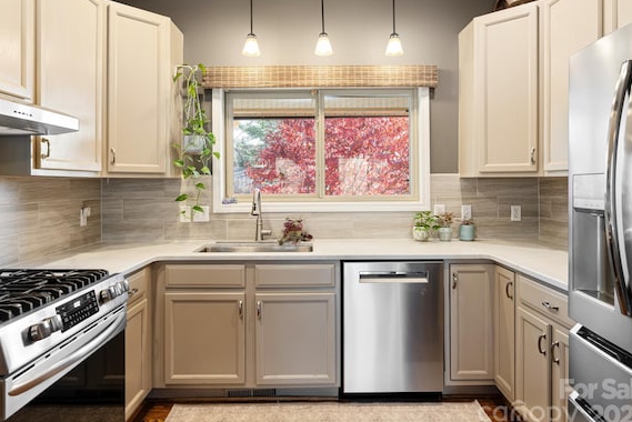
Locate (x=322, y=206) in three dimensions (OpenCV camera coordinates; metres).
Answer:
(0.05, -0.04, 3.14)

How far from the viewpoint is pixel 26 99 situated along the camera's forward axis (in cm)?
186

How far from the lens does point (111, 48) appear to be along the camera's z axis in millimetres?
2558

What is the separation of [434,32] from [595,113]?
2062mm

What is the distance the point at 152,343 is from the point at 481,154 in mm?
2266

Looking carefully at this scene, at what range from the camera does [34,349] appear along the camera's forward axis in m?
1.33

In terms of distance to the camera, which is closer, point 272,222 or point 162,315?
point 162,315

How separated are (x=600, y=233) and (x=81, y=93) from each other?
7.78 ft

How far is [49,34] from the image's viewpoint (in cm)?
201

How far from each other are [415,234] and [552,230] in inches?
34.8

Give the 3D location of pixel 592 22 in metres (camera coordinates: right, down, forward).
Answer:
(1.30, -0.89, 2.09)

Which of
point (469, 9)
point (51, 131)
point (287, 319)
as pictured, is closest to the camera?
point (51, 131)

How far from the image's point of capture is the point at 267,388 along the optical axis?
2.59 metres

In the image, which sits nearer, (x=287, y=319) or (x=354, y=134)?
(x=287, y=319)

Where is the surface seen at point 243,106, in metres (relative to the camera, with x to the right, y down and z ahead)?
(-0.52, -0.76, 3.23)

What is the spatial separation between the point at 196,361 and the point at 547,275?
190 cm

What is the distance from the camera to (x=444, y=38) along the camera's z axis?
3109 mm

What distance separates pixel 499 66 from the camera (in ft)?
8.92

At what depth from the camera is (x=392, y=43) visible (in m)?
2.86

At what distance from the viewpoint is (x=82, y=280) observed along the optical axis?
68.9 inches

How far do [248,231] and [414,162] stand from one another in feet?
4.24

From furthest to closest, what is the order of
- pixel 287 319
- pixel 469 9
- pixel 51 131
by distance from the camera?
pixel 469 9 > pixel 287 319 > pixel 51 131

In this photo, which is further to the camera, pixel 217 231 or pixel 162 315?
pixel 217 231
